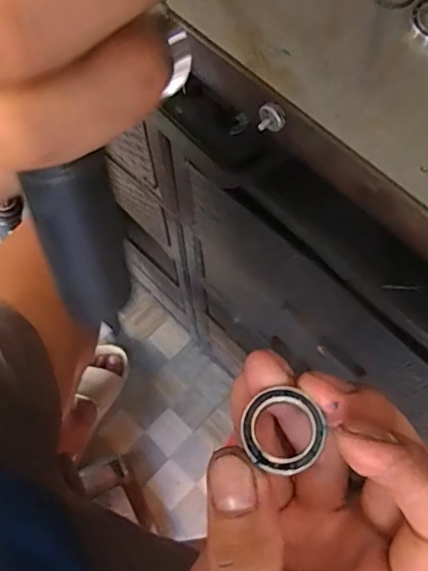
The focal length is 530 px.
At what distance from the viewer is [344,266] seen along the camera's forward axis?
13.65 inches

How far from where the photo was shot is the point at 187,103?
31.8cm

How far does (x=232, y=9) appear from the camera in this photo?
24.6 centimetres

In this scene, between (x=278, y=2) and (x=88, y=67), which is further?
(x=278, y=2)

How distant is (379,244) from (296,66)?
0.14 meters

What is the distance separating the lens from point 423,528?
6.20 inches

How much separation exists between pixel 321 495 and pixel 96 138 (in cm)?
15.6

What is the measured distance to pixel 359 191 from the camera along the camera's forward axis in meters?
0.21

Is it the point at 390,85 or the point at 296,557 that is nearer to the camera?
the point at 296,557

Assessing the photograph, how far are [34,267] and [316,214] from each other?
425mm

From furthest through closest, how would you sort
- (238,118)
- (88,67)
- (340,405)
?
1. (238,118)
2. (340,405)
3. (88,67)

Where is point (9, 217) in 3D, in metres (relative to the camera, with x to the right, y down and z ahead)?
(-0.316, -0.106, 0.814)

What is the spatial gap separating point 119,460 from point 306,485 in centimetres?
90.6

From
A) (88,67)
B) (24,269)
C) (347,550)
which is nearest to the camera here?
(88,67)

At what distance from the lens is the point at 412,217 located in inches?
7.79

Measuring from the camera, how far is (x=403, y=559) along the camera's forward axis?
16.5cm

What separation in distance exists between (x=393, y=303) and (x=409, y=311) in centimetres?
1.1

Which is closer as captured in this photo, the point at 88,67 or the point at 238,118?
the point at 88,67

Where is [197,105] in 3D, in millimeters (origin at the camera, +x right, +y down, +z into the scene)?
(-10, -110, 320)

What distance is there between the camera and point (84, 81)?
92mm

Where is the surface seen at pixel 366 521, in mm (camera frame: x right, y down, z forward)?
(55, 84, 189)

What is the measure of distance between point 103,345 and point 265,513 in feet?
3.15

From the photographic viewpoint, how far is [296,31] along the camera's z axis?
243mm
